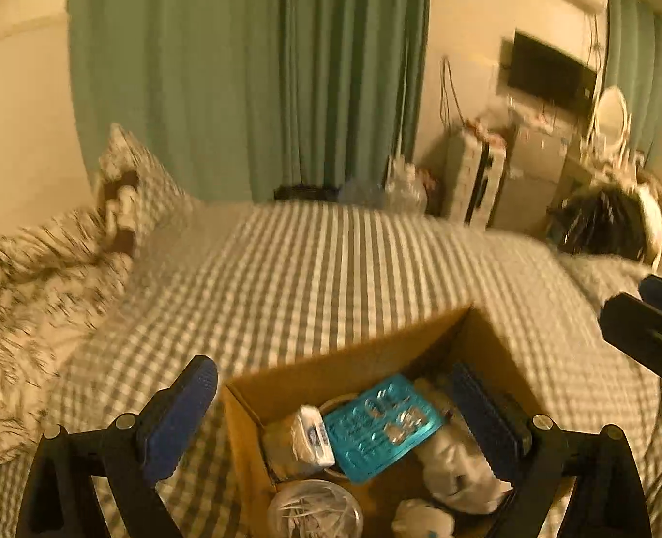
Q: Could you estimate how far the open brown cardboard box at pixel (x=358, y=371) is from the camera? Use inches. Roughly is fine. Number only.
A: 9
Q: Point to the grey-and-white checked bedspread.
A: (x=344, y=274)
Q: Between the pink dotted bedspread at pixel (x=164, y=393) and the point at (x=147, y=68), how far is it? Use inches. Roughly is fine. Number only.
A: no pink dotted bedspread in view
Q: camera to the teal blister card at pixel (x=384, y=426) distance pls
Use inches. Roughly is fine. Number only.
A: 9
